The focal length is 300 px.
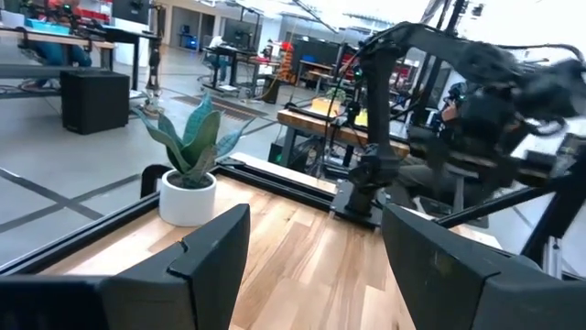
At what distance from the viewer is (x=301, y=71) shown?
16.459ft

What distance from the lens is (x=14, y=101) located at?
333.8cm

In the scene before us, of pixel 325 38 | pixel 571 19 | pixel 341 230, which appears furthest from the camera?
pixel 325 38

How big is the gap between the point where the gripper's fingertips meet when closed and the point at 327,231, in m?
0.546

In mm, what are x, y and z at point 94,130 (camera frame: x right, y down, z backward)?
(-2057, -378, -3020)

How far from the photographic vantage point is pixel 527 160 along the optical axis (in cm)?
40.7

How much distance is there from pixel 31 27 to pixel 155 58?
132.8 cm

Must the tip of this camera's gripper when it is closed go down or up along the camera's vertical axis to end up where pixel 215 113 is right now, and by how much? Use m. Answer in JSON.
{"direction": "up", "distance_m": 0.098}

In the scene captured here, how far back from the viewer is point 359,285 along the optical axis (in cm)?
50.1

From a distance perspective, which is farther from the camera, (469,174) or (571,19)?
(571,19)

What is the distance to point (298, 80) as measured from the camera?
5.012 m

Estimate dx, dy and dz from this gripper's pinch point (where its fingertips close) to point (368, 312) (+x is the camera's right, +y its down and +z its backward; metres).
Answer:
(0.102, 0.202, -0.341)

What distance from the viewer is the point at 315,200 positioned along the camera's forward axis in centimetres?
73.0

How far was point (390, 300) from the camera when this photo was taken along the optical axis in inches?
19.06

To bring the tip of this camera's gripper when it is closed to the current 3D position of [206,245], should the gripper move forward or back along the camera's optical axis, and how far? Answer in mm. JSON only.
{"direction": "back", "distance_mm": 38}

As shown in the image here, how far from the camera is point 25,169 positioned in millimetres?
2147

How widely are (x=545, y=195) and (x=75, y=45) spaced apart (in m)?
4.393

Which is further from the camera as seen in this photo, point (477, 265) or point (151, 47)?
point (151, 47)

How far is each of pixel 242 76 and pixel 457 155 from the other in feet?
17.725

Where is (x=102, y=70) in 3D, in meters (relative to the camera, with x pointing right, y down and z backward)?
(-2.089, -1.053, -3.182)

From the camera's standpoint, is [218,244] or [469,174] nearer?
[218,244]

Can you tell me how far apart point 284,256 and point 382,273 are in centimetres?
18.4

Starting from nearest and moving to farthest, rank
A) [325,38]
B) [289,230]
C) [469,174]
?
1. [469,174]
2. [289,230]
3. [325,38]

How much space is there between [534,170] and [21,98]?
4.789 meters

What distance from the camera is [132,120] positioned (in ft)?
12.024

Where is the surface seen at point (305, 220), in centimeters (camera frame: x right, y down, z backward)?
(2.3, 11.8, -66.4)

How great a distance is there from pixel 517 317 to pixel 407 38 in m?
0.574
